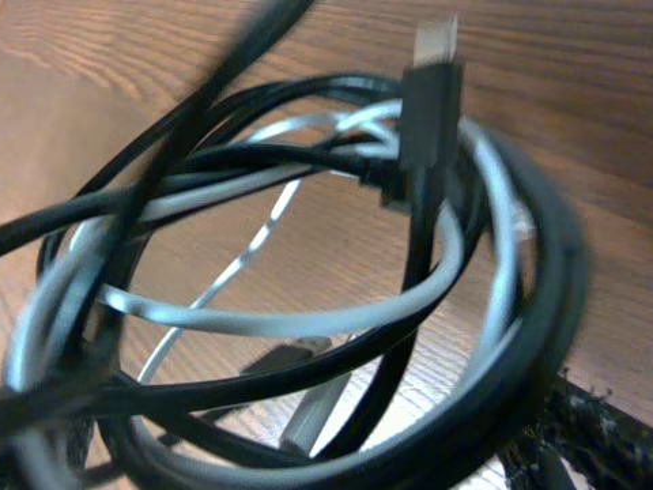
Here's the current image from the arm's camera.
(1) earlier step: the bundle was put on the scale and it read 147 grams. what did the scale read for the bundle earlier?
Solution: 147 grams
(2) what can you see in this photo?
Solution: a blurry close-up of a tangled bundle of black and light grey cables with a few connectors, on a brown wood-grain surface.
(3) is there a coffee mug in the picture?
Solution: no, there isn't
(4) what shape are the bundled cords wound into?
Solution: rough loops
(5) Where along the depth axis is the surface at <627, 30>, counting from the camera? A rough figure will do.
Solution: Looks like 0.20m.
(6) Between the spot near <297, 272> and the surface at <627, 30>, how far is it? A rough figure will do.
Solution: About 0.19m apart.
